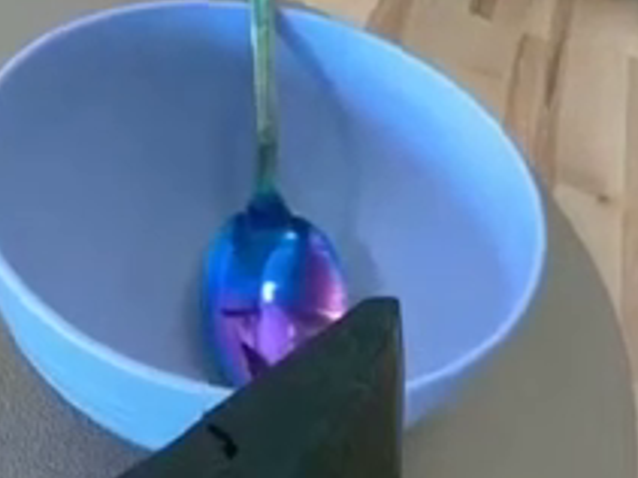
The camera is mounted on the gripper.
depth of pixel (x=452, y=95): 30.5 centimetres.
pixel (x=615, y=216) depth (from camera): 40.0 centimetres.
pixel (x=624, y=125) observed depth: 44.6 centimetres.
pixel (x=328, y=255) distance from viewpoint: 29.2 centimetres.
